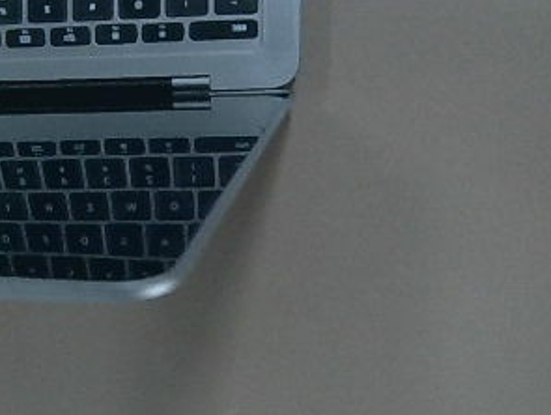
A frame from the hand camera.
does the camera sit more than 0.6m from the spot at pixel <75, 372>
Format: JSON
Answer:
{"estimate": false}
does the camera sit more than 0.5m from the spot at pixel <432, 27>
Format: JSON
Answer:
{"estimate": false}
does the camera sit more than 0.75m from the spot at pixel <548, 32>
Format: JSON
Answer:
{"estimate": false}
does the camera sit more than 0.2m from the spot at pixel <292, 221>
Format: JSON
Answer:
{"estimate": true}
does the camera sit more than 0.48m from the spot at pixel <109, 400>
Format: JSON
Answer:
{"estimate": false}
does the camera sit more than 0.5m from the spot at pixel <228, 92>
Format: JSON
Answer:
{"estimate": false}
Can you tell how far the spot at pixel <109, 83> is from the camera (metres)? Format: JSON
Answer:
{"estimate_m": 0.338}
